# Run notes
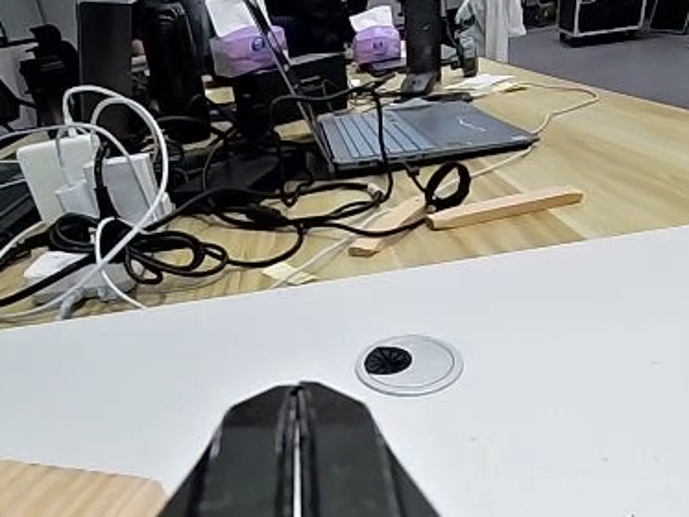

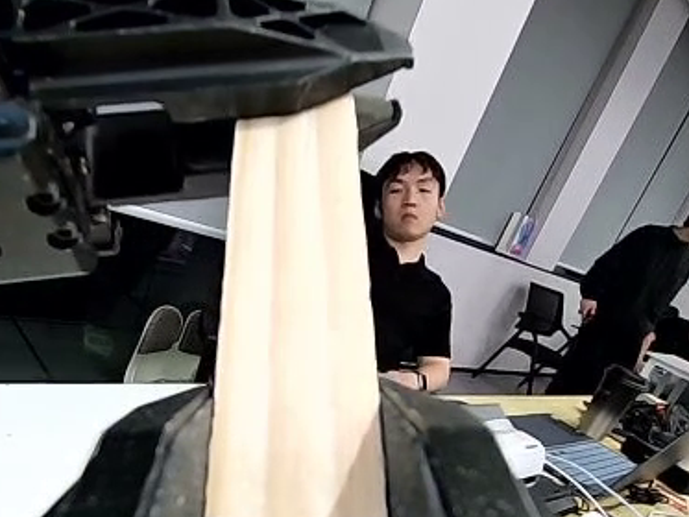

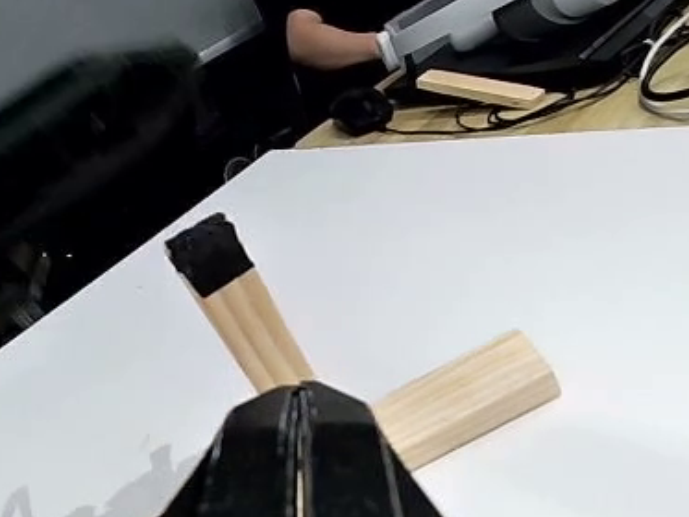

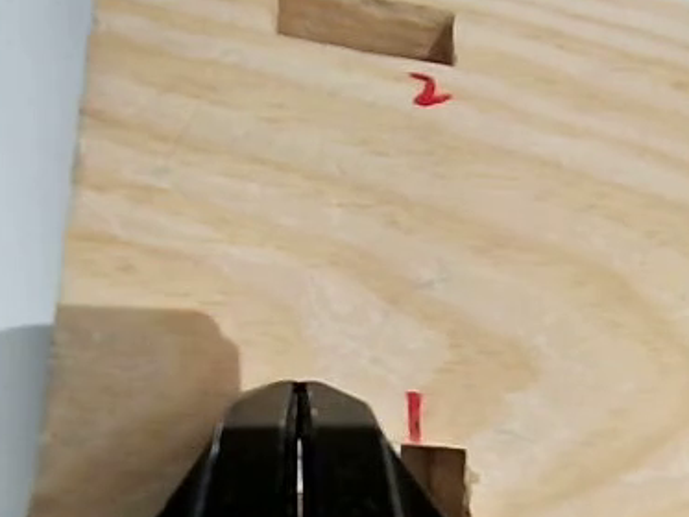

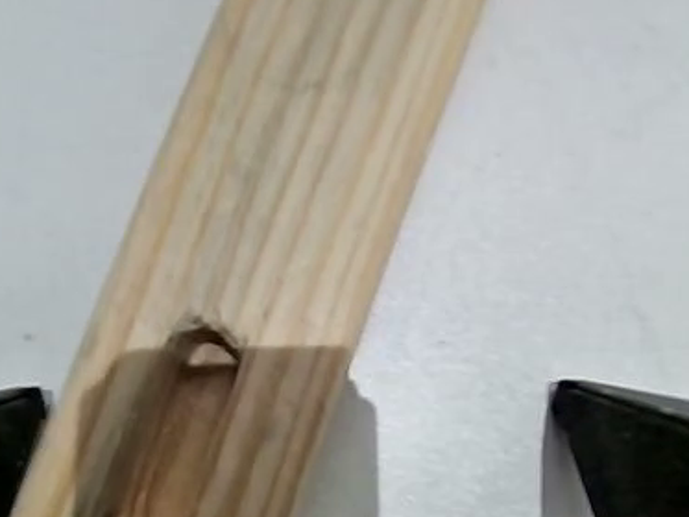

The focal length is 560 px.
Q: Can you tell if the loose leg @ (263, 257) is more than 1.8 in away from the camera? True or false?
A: true
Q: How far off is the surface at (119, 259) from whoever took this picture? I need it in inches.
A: approximately 3.3 in
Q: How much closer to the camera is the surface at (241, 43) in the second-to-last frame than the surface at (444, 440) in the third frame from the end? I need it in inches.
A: 4.9 in
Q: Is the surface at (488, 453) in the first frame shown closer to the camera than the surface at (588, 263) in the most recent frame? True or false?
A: false
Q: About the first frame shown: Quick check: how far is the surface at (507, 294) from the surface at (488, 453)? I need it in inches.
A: approximately 5.7 in
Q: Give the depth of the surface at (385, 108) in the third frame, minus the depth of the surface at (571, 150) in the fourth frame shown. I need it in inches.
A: 22.3 in
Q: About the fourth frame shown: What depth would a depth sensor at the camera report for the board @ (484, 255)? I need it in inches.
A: approximately 4.9 in
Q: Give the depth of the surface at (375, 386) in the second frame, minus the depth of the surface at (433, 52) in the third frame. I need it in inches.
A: -24.5 in
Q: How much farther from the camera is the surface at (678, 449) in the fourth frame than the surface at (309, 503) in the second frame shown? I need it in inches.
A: 1.4 in
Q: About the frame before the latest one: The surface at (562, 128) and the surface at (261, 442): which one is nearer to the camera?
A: the surface at (261, 442)
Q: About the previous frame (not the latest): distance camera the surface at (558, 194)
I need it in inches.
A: approximately 5.3 in
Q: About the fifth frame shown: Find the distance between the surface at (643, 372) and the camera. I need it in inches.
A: approximately 4.0 in
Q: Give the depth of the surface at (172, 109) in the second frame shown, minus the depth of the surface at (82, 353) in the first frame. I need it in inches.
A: -9.2 in
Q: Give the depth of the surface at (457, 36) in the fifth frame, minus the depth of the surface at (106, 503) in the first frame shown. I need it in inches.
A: -3.5 in
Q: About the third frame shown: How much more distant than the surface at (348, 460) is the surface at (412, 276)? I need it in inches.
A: approximately 12.9 in
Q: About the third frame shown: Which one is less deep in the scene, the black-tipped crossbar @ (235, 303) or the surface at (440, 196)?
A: the black-tipped crossbar @ (235, 303)
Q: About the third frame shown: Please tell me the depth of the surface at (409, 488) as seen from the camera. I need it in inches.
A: approximately 2.6 in
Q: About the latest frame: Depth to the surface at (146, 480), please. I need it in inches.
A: approximately 2.9 in
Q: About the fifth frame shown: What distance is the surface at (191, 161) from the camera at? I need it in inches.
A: approximately 3.5 in
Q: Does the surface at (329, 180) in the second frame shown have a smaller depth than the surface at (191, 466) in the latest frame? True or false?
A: false
